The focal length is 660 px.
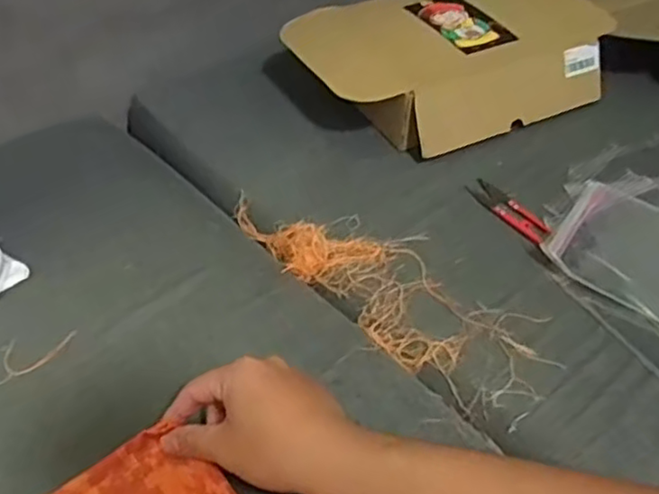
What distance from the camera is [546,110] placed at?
2.486ft

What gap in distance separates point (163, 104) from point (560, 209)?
461 millimetres

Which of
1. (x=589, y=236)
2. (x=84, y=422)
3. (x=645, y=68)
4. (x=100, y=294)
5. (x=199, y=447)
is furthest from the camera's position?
(x=645, y=68)

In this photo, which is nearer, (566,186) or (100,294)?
(100,294)

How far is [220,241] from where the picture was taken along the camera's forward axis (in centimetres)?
60.9

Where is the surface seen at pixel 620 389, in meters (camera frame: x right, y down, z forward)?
(0.227, 0.112, 0.513)

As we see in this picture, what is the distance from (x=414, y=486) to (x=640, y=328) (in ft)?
0.988

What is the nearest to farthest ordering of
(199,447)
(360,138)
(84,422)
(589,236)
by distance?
1. (199,447)
2. (84,422)
3. (589,236)
4. (360,138)

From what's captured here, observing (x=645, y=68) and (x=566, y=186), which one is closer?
(x=566, y=186)

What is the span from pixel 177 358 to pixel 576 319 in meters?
0.332

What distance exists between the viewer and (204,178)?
2.304ft

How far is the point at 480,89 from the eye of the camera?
0.743 metres

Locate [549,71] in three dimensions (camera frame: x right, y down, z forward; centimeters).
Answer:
(25.5, -20.3, 76.2)

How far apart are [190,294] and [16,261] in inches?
6.30

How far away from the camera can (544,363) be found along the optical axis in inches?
20.86

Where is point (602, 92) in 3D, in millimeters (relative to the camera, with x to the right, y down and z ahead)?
(325, -184, 782)

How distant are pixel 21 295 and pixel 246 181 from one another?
0.247 m

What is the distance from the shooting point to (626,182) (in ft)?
2.275

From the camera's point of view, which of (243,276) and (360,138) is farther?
(360,138)

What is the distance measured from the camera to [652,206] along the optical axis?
2.171ft

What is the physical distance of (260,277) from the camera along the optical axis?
1.907ft

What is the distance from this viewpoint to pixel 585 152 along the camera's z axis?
71.2 centimetres

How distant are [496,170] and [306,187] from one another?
8.14 inches
